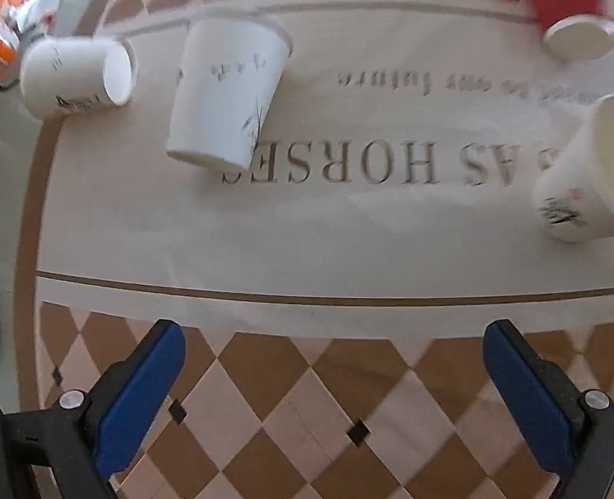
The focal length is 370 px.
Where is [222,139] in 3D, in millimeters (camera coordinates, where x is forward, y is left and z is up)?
(193, 48, 60)

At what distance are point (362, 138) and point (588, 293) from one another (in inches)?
7.59

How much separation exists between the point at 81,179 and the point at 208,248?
138mm

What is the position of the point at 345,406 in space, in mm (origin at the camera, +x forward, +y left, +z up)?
(212, -23, -98)

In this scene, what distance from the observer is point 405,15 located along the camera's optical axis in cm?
23.9

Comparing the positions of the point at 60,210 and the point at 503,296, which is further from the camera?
the point at 60,210

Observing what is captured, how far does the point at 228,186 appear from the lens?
240 mm

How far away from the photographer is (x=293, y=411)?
0.707 feet

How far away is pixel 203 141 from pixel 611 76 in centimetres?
33.7

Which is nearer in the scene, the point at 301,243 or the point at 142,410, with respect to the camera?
the point at 142,410

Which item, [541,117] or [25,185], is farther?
[25,185]

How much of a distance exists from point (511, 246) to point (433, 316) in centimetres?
6.8

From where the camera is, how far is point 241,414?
0.720 feet

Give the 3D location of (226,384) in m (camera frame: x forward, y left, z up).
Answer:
(0.223, 0.053, -0.088)

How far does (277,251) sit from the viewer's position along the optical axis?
0.230 metres

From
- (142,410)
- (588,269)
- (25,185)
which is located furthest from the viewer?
(25,185)

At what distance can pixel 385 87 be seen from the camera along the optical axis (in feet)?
0.767

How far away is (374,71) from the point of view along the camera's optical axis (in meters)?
0.236

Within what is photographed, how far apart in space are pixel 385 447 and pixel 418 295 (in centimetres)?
10.1

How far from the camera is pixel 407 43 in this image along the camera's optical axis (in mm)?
236

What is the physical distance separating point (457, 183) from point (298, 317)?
132 mm

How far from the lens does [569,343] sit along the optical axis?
19.4 centimetres

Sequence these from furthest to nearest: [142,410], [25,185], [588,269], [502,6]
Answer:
[25,185] > [502,6] > [588,269] > [142,410]
